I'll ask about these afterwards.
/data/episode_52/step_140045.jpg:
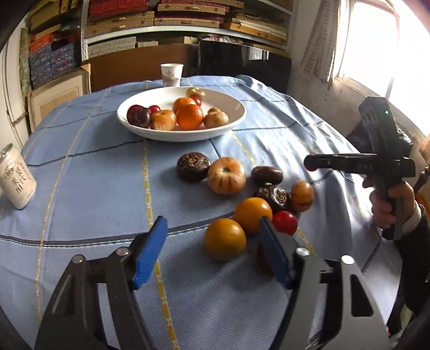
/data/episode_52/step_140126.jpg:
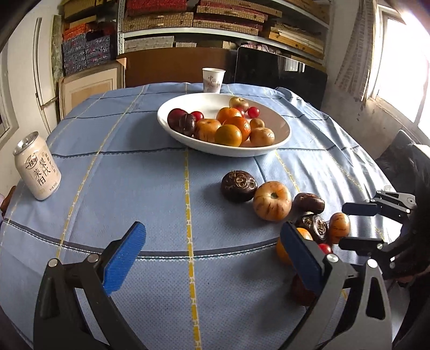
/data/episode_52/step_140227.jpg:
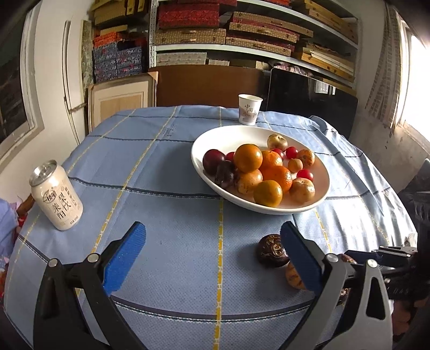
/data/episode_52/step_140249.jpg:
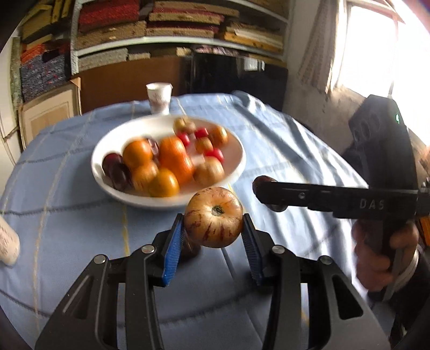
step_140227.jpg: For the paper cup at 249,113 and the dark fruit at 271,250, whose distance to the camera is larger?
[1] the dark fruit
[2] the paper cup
2
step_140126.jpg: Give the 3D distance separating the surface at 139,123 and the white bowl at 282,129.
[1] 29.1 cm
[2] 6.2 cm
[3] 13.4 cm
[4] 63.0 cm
1
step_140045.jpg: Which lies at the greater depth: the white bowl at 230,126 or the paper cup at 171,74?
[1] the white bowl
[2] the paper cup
2
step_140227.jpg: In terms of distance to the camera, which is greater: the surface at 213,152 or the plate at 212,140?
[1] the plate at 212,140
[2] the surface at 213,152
1
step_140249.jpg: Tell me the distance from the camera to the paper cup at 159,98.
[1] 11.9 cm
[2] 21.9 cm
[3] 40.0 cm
3
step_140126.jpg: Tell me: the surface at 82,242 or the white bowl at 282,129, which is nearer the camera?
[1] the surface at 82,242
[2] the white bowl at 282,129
1
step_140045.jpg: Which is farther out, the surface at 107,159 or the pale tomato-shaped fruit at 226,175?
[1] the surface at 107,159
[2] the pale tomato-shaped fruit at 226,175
1
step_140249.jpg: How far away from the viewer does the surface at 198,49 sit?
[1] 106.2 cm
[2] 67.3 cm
1
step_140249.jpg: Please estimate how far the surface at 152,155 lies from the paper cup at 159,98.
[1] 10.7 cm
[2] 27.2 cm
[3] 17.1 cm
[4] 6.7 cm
2
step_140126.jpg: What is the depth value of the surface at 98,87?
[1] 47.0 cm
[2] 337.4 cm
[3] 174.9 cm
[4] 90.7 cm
4
